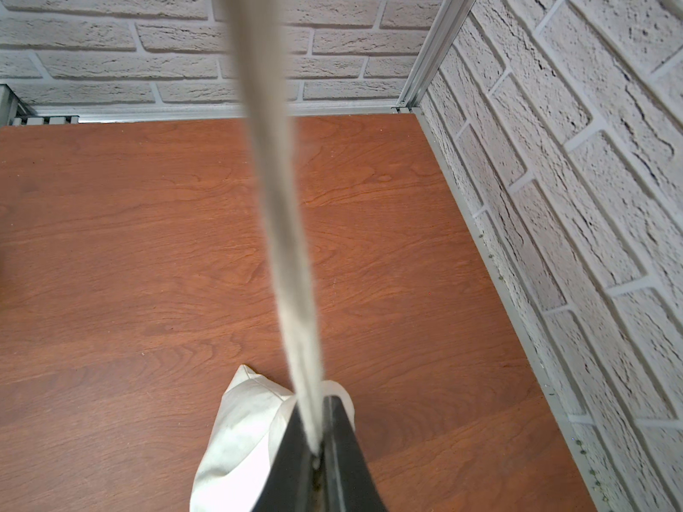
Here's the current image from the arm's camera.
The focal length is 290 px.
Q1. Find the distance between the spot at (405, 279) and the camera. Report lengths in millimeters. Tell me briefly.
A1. Roughly 443 mm.

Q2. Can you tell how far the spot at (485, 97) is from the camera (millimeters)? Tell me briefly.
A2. 492 mm.

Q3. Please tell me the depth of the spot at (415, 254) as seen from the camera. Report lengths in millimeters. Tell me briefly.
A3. I'd estimate 465 mm.

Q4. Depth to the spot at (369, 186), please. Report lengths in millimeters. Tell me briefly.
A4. About 494 mm.

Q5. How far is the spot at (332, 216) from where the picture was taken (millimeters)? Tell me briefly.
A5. Roughly 454 mm from the viewpoint.

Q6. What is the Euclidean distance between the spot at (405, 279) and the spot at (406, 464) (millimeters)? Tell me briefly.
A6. roughly 218 mm

